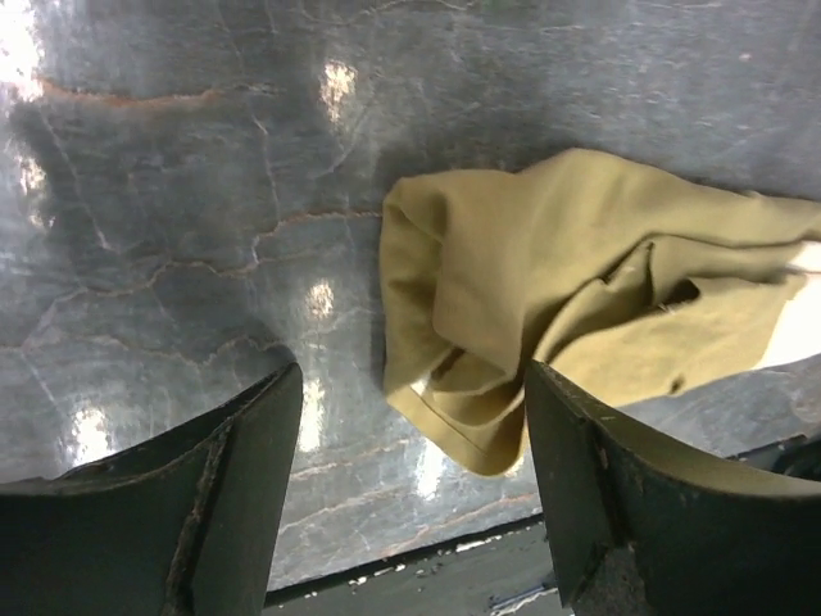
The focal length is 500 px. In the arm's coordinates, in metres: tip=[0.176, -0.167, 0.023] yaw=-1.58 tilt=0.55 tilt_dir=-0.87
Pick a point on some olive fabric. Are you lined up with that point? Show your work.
Olive fabric: pixel (645, 281)
Where the gripper would land: (410, 371)
Offset right in the picture ~ 0.091 m
Offset up in the picture ~ 0.010 m
Picture right, in the arm's axes = (cos(yaw), sin(yaw)) = (cos(-1.58), sin(-1.58)) = (-0.009, -1.000)
Picture up, in the arm's axes = (-sin(yaw), cos(yaw)) = (1.000, -0.009)
Move = offset right * picture right + offset up * picture up = 0.091 * (-0.009, -1.000) + 0.010 * (1.000, -0.009) = (0.009, -0.091) m
Target = tip + move = (0.176, -0.167) + (0.009, -0.091) = (0.185, -0.258) m
Distance to move = sqrt(0.009**2 + (-0.091)**2) = 0.091 m
Lined up (within 0.02 m)? 0.091 >= 0.02, so no
